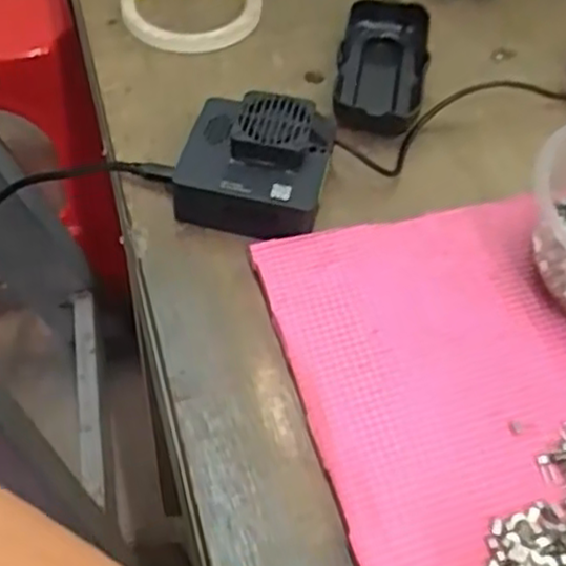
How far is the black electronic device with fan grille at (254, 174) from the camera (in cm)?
42.6
